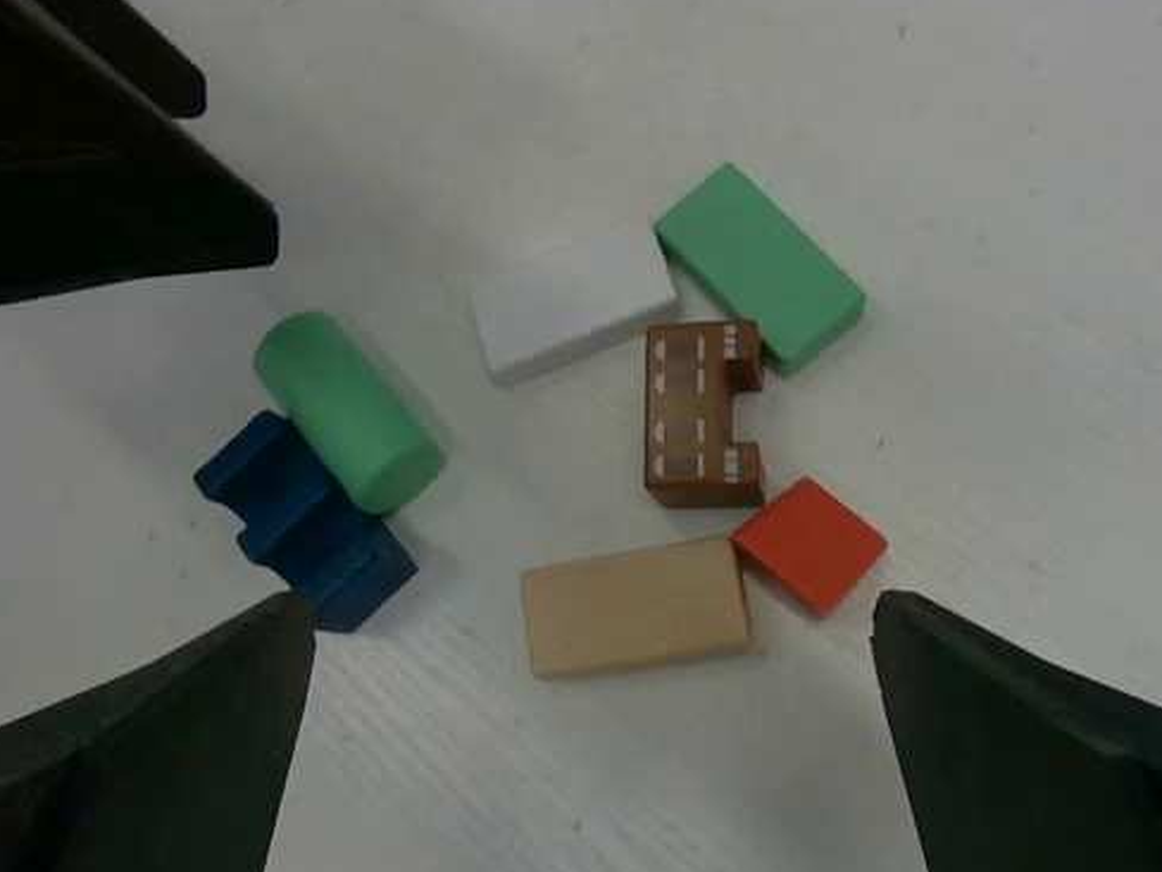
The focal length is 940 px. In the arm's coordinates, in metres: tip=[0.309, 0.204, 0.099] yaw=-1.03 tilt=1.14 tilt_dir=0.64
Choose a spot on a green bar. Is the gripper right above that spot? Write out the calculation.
Green bar: at (725, 232)
Where the gripper would land: (687, 642)
Error right in the image ≈ 0.014 m
Error up in the image ≈ 0.111 m
Image right, in the arm's axes = (cos(yaw), sin(yaw)) = (cos(-1.03), sin(-1.03)) = (0.515, -0.857)
Image up, in the arm's axes = (-sin(yaw), cos(yaw)) = (0.857, 0.515)
Move = error right * image right + error up * image up = 0.014 * (0.515, -0.857) + 0.111 * (0.857, 0.515) = (0.102, 0.045) m
Target = tip + move = (0.309, 0.204) + (0.102, 0.045) = (0.411, 0.249) m
Length of the move = sqrt(0.102^2 + 0.045^2) = 0.111 m
Lined up (within 0.02 m)? 0.111 >= 0.02, so no
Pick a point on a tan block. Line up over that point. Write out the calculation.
Tan block: at (651, 606)
Where the gripper would land: (687, 642)
Error right in the image ≈ -0.009 m
Error up in the image ≈ 0.010 m
Image right, in the arm's axes = (cos(yaw), sin(yaw)) = (cos(-1.03), sin(-1.03)) = (0.515, -0.857)
Image up, in the arm's axes = (-sin(yaw), cos(yaw)) = (0.857, 0.515)
Move = error right * image right + error up * image up = -0.009 * (0.515, -0.857) + 0.010 * (0.857, 0.515) = (0.004, 0.013) m
Target = tip + move = (0.309, 0.204) + (0.004, 0.013) = (0.313, 0.217) m
Length of the move = sqrt(0.004^2 + 0.013^2) = 0.014 m
Already lined up (within 0.02 m)? 0.014 < 0.02, so yes
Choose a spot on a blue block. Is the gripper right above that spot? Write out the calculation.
Blue block: at (334, 553)
Where the gripper would land: (687, 642)
Error right in the image ≈ -0.094 m
Error up in the image ≈ 0.025 m
Image right, in the arm's axes = (cos(yaw), sin(yaw)) = (cos(-1.03), sin(-1.03)) = (0.515, -0.857)
Image up, in the arm's axes = (-sin(yaw), cos(yaw)) = (0.857, 0.515)
Move = error right * image right + error up * image up = -0.094 * (0.515, -0.857) + 0.025 * (0.857, 0.515) = (-0.027, 0.093) m
Target = tip + move = (0.309, 0.204) + (-0.027, 0.093) = (0.282, 0.297) m
Length of the move = sqrt((-0.027)^2 + 0.093^2) = 0.097 m
Lined up (within 0.02 m)? 0.097 >= 0.02, so no
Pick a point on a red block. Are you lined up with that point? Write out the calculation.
Red block: at (806, 537)
Where the gripper would land: (687, 642)
Error right in the image ≈ 0.032 m
Error up in the image ≈ 0.025 m
Image right, in the arm's axes = (cos(yaw), sin(yaw)) = (cos(-1.03), sin(-1.03)) = (0.515, -0.857)
Image up, in the arm's axes = (-sin(yaw), cos(yaw)) = (0.857, 0.515)
Move = error right * image right + error up * image up = 0.032 * (0.515, -0.857) + 0.025 * (0.857, 0.515) = (0.038, -0.015) m
Target = tip + move = (0.309, 0.204) + (0.038, -0.015) = (0.347, 0.189) m
Length of the move = sqrt(0.038^2 + (-0.015)^2) = 0.041 m
Lined up (within 0.02 m)? 0.041 >= 0.02, so no
